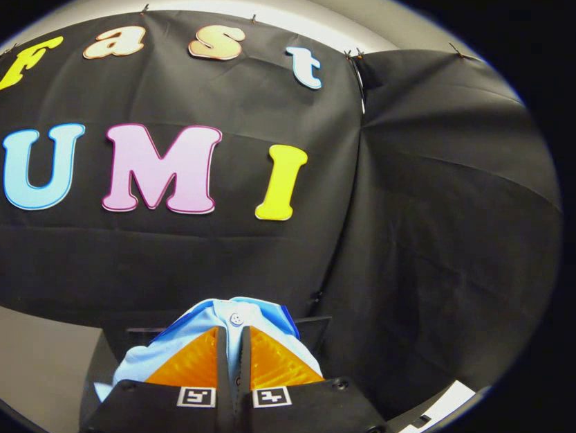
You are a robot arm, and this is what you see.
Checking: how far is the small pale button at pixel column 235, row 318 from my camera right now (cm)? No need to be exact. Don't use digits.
thirteen centimetres
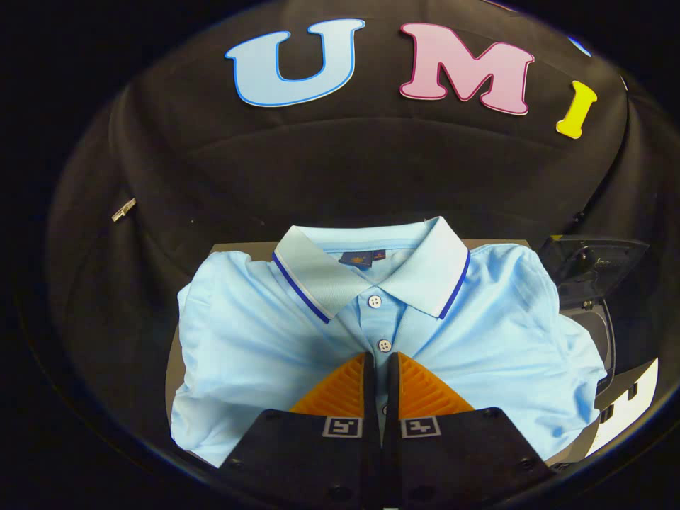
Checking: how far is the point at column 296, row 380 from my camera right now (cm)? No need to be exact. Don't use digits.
thirteen centimetres
